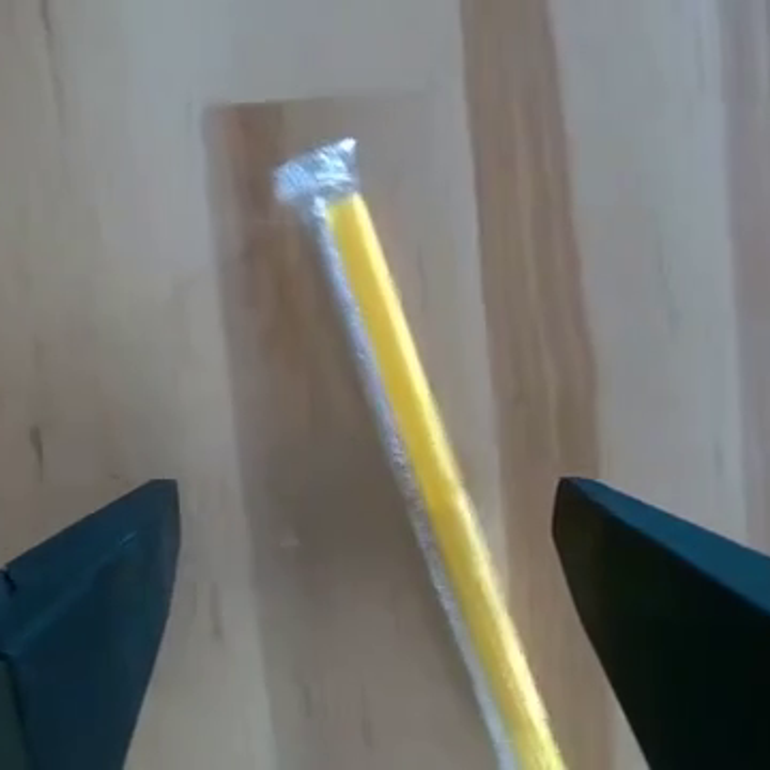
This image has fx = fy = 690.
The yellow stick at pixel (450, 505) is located 1.1 cm from the end effector's fingertips.
